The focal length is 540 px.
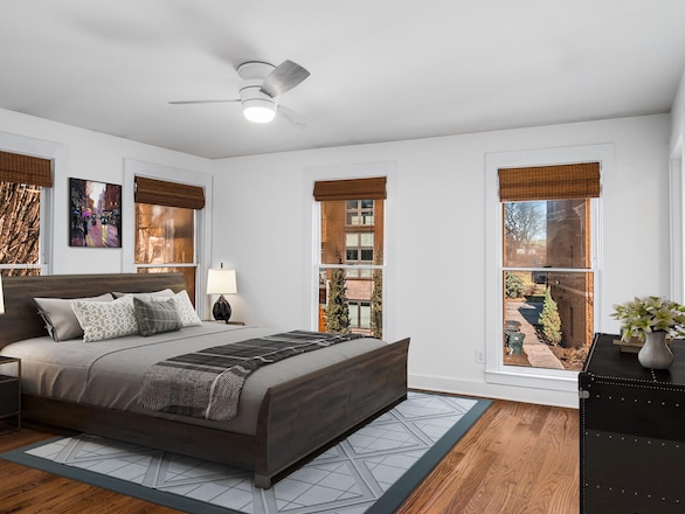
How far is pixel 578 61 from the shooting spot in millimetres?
3388

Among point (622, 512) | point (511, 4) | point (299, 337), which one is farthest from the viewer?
point (299, 337)

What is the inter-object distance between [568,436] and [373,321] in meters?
2.33

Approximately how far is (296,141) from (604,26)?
334cm

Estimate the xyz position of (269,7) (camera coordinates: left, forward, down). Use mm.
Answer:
(358, 2654, -1221)

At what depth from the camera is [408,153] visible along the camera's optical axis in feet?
18.2

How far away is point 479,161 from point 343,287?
197 cm

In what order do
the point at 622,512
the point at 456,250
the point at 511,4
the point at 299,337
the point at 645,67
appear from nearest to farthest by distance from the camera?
the point at 622,512 < the point at 511,4 < the point at 645,67 < the point at 299,337 < the point at 456,250

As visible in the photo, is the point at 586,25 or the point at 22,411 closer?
the point at 586,25

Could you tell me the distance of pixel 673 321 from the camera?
86.5 inches

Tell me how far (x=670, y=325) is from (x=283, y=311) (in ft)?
14.7

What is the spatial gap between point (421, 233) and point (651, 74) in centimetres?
245

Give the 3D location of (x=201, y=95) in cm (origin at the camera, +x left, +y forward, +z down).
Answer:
(105, 404, -121)

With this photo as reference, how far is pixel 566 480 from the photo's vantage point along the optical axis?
3.21 meters

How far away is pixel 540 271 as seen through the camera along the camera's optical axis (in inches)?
201

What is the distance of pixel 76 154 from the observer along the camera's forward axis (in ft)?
16.4

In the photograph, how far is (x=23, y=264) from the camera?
183 inches

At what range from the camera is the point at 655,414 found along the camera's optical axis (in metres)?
1.93

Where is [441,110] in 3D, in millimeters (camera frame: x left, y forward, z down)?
(-806, 4457, -1198)

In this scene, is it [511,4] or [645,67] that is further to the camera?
[645,67]

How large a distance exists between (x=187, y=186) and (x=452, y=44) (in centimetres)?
396

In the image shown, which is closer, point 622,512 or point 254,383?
point 622,512

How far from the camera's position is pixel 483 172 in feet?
17.1
